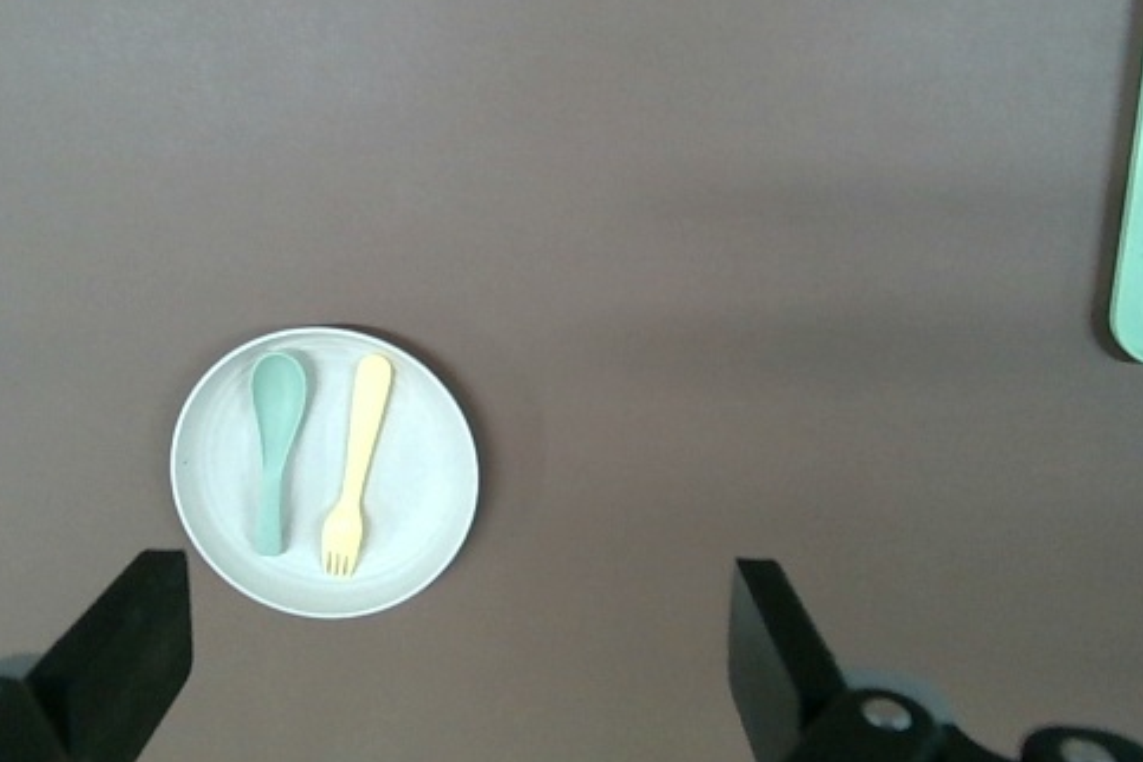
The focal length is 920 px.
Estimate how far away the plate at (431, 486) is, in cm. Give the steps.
True span ≈ 19.9 cm
Edge pixels: (171, 473), (479, 473)
Span in pixels = 479 - 171 = 308 px
Distance from the camera = focal length * true span / span in pixels = 920 * 19.9 / 308 = 59.4 cm
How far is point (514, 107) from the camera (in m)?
0.57
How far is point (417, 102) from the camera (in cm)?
56.9
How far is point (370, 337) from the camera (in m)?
0.59
